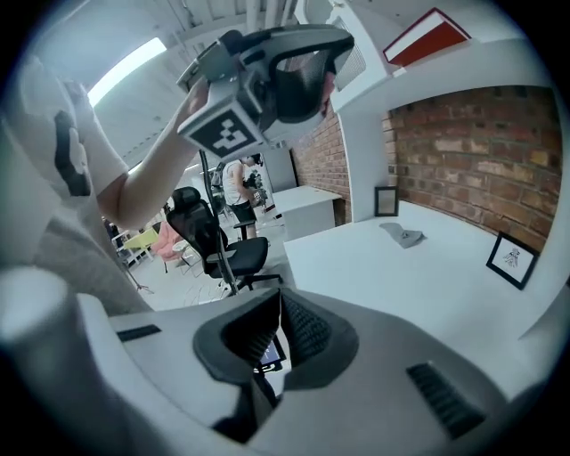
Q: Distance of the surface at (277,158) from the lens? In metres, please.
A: approx. 2.39 meters
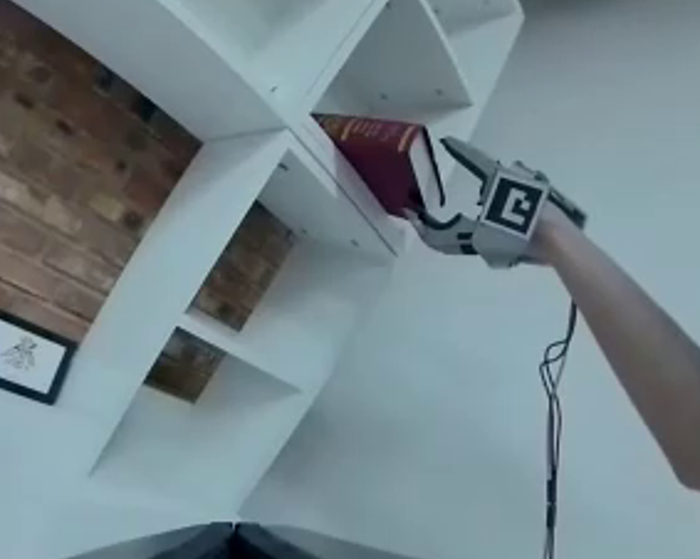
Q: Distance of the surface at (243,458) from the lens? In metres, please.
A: approx. 0.55 meters
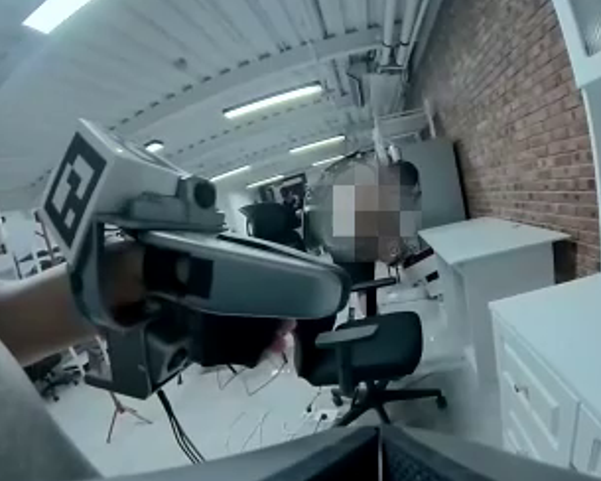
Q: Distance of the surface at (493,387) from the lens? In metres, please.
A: approx. 1.18 meters
